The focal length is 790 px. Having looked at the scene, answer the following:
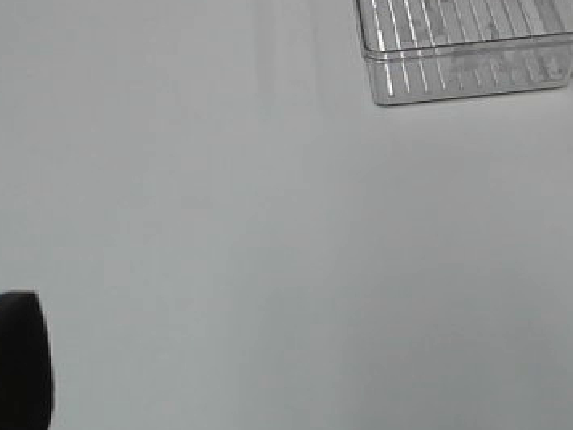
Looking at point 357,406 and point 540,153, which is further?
point 540,153

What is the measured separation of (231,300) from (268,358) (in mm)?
38

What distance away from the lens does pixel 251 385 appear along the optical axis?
1.251 feet

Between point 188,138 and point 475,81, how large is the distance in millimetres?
175

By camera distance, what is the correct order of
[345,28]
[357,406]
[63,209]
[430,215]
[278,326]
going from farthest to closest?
1. [345,28]
2. [63,209]
3. [430,215]
4. [278,326]
5. [357,406]

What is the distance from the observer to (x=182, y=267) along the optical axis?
0.423 metres

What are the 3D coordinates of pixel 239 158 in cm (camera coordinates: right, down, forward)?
(-2.7, -3.3, 46.3)

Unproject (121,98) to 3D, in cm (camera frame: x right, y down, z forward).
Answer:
(-10.2, -7.2, 49.8)

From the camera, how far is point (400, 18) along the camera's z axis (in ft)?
1.705

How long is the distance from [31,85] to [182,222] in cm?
15.2

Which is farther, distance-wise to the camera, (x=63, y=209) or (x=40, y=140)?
(x=40, y=140)

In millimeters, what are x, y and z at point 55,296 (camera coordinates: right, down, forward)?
(-116, 40, 421)

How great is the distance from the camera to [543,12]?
1.650ft

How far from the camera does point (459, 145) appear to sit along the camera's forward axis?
0.452 meters

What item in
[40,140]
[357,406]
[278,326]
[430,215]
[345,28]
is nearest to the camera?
[357,406]

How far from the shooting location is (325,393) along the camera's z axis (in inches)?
14.76

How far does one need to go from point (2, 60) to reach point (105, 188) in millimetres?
137

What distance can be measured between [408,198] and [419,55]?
0.082 meters

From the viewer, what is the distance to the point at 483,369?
1.223ft

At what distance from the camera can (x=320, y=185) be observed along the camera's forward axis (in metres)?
0.446

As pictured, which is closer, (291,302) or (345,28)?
(291,302)

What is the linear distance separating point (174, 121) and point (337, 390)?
0.198 meters

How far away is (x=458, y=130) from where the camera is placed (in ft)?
1.505
